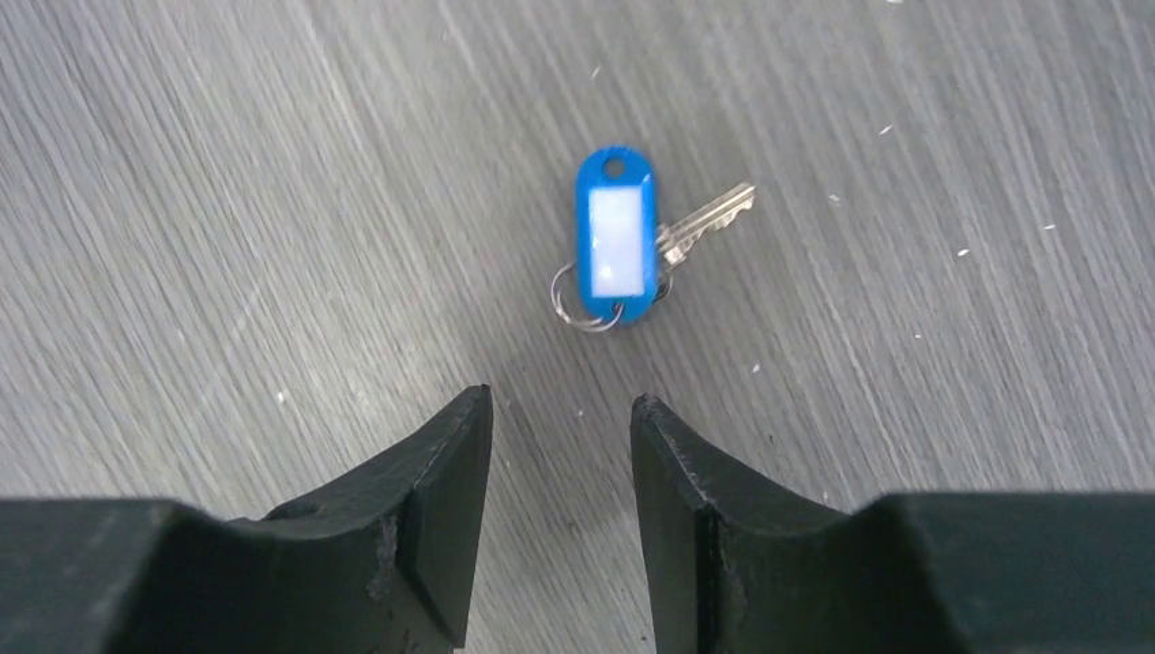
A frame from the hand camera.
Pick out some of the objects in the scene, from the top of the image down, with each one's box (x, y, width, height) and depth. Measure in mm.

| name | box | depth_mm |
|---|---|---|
| blue key tag | [575, 146, 84, 178] | 157 |
| silver metal key | [656, 183, 100, 87] | 168 |

